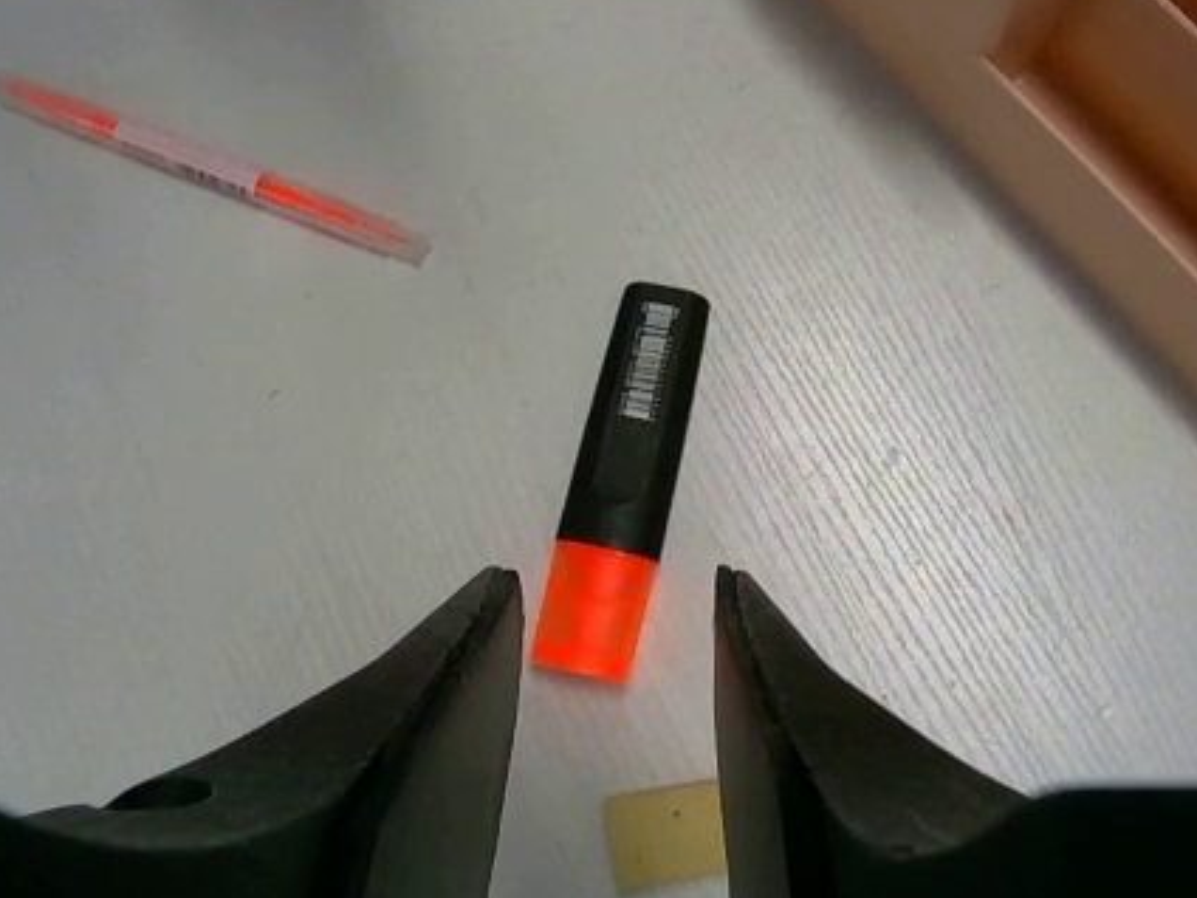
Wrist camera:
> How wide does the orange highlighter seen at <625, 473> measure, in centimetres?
That'd be about 2.6 cm.
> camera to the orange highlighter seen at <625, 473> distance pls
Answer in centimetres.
Depth: 28.4 cm.
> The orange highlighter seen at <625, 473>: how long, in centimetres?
I'd say 10.4 cm.
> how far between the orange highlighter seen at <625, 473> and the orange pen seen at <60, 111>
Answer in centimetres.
Straight line: 20.6 cm.
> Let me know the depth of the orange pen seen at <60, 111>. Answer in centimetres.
It's 32.8 cm away.
